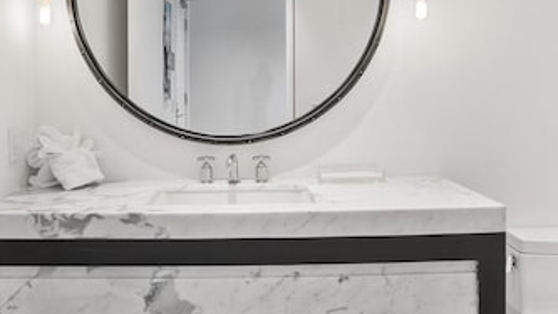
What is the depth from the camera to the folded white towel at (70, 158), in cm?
212.9
